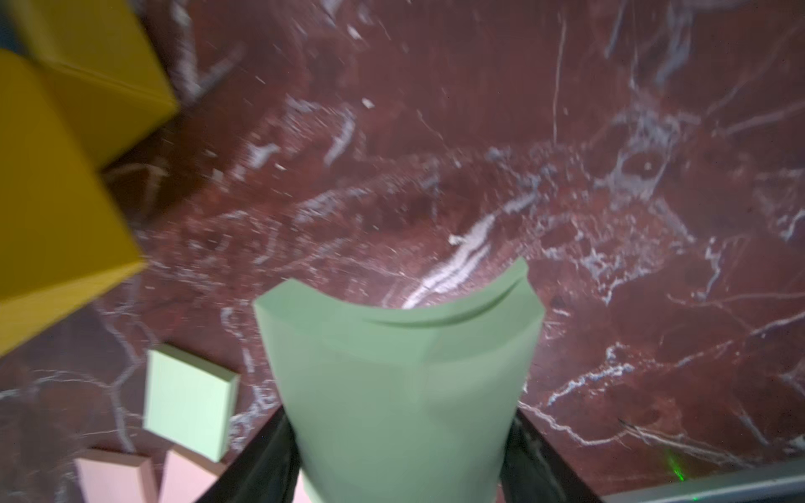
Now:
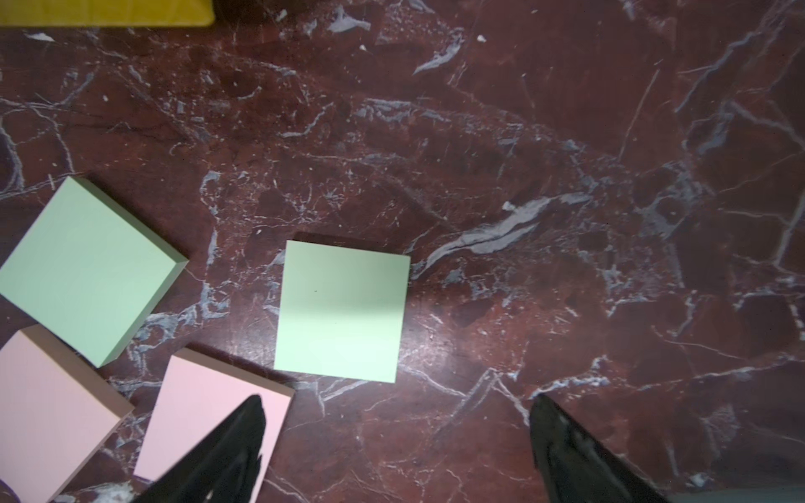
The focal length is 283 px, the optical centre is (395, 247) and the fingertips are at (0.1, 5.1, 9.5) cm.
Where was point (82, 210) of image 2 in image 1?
[167, 367]
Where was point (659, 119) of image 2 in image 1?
[588, 74]
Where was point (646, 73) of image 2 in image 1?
[552, 34]
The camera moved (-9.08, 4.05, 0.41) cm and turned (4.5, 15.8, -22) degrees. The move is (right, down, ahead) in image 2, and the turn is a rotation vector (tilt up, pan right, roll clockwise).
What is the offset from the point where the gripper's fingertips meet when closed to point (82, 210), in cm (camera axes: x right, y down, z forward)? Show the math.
Same point in image 1: (167, 367)
Lens distortion: small
Without the rotation = (167, 367) rotated by (-4.5, -15.8, 22) degrees = (-67, 291)
Disparity in x = -67 − 82 = -149 px
Pixels from centre = -67 − 395 = -462 px
Depth = (focal length × move right − pixels from centre × move ahead) / disparity = (283 × (-9.08) − (-462) × 0.41) / (-149) = (-2569.64 − (-189.42)) / (-149) = -2380.22 / (-149) = 16.0 cm
Right of the camera = (x − centre x) × depth / focal length = (82 − 395) × 16.0 / 283 = -17.7 cm
Down from the camera = (y − centre y) × depth / focal length = (210 − 247) × 16.0 / 283 = -2.1 cm
From the fingertips = (right, down, depth) − fingertips = (-17.7, -2.1, 16.0) − (0.1, 5.1, 9.5) = (-17.8, -7.2, 6.5) cm
Would the fingertips close on that exact spot? no
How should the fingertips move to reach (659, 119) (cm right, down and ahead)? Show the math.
Same point in image 1: (588, 74)
Lens distortion: small
Without the rotation = (588, 74) rotated by (-4.5, -15.8, 22) degrees = (523, 181)
Disparity in x = 523 − 659 = -136 px
Pixels from centre = 523 − 395 = 128 px
Depth = (focal length × move right − pixels from centre × move ahead) / disparity = (283 × (-9.08) − 128 × 0.41) / (-136) = (-2569.64 − 52.48) / (-136) = -2622.12 / (-136) = 19.3 cm
Right of the camera ≈ 18.1 cm
Down from the camera ≈ -8.2 cm
From the fingertips = (right, down, depth) − fingertips = (18.1, -8.2, 19.3) − (0.1, 5.1, 9.5) = (18.0, -13.3, 9.8) cm
Would the fingertips close on that exact spot? no
